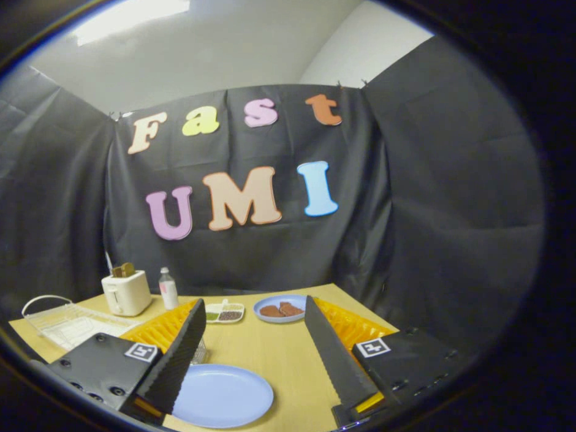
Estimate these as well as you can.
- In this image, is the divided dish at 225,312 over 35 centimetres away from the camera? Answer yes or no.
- Yes.
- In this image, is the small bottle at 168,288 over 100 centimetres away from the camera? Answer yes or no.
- No.
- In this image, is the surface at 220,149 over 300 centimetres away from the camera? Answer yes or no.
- No.
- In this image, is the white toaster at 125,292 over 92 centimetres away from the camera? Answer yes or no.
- No.
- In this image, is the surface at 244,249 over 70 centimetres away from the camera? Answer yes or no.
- Yes.
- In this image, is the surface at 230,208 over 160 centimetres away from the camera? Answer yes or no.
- No.
